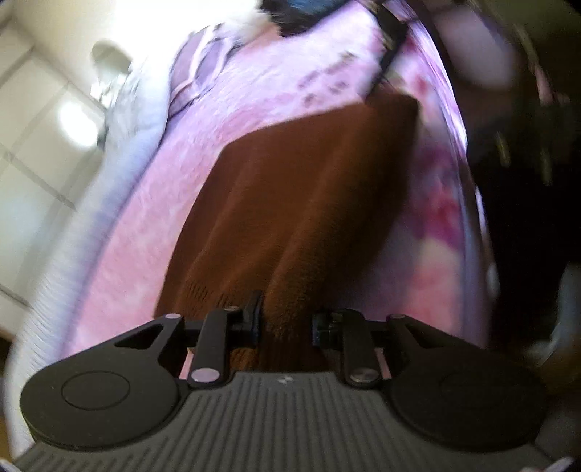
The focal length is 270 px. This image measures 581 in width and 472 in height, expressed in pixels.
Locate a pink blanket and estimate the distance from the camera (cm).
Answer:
(153, 232), 45.5 cm

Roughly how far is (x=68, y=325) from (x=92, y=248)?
23.6 centimetres

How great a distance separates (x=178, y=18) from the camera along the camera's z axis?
0.818 meters

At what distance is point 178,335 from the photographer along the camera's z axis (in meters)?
0.083

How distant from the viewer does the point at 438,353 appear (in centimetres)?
6.3

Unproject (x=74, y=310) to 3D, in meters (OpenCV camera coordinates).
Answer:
(-0.588, 0.213, 0.556)

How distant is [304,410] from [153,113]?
104.7cm

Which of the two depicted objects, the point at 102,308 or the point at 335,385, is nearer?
the point at 335,385

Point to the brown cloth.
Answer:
(301,203)

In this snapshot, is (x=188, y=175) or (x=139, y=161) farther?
(x=139, y=161)

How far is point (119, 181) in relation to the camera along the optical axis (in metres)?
0.715

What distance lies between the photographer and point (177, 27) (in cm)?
83.4

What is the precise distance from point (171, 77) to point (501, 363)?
1.163m

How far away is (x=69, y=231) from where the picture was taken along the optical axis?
24.71 inches

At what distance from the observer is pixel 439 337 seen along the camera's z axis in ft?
0.239

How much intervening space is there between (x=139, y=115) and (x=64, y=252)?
0.559m

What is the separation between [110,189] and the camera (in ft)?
2.276

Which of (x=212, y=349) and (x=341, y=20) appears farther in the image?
(x=341, y=20)

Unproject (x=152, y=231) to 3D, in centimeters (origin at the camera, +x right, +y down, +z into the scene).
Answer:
(-25.2, -0.3, 46.1)
